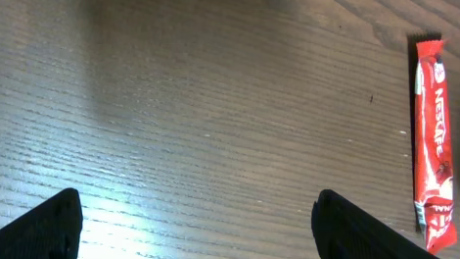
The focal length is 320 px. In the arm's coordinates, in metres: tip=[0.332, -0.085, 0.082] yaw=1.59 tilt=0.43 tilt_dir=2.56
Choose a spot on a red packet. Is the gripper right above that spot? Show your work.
Red packet: pixel (433, 133)
Where the gripper would land: (153, 136)
Offset right in the image ≈ 0.199 m
Offset up in the image ≈ -0.006 m
Image right, in the arm's axes = (cos(yaw), sin(yaw)) = (cos(1.59), sin(1.59)) = (-0.019, 1.000)
Image up, in the arm's axes = (-sin(yaw), cos(yaw)) = (-1.000, -0.019)
Move = offset right * image right + offset up * image up = 0.199 * (-0.019, 1.000) + (-0.006) * (-1.000, -0.019) = (0.002, 0.199) m
Target = tip + move = (0.332, -0.085) + (0.002, 0.199) = (0.334, 0.114) m
Length of the move = sqrt(0.002^2 + 0.199^2) = 0.199 m
Lined up (within 0.02 m)? 0.199 >= 0.02, so no
